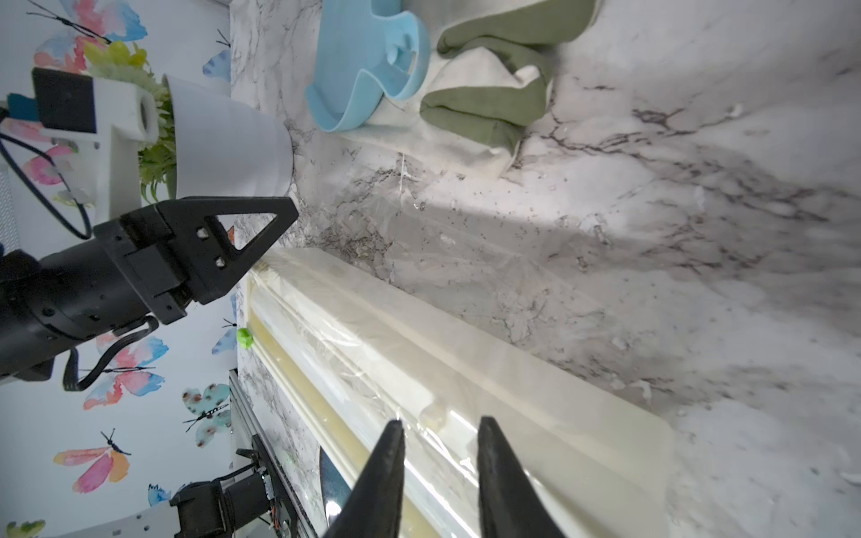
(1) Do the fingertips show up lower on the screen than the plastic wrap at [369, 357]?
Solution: Yes
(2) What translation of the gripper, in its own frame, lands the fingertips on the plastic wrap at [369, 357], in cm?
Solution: Left 3.5 cm / down 2.5 cm / forward 6.2 cm
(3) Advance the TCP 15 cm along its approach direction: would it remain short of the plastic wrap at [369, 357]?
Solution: No
